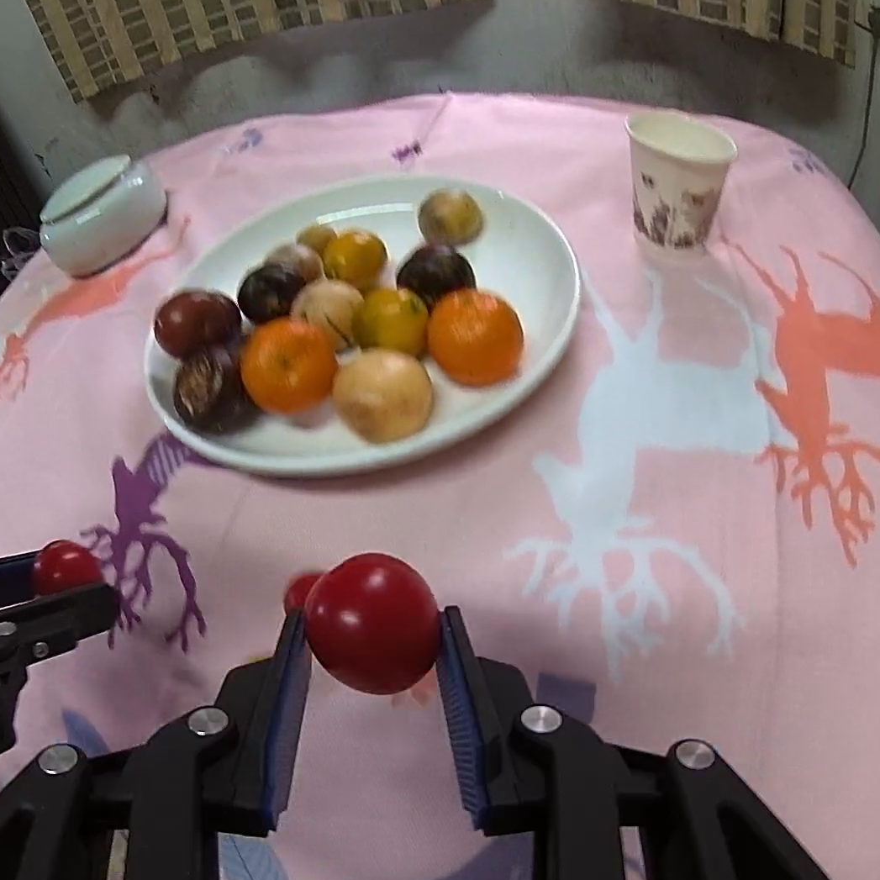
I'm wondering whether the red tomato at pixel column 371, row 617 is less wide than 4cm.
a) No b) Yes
b

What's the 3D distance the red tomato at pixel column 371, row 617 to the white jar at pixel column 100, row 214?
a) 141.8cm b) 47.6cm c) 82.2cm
b

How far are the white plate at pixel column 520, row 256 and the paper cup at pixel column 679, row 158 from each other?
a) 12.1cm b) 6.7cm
a

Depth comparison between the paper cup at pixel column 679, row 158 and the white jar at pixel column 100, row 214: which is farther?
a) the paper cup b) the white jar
b

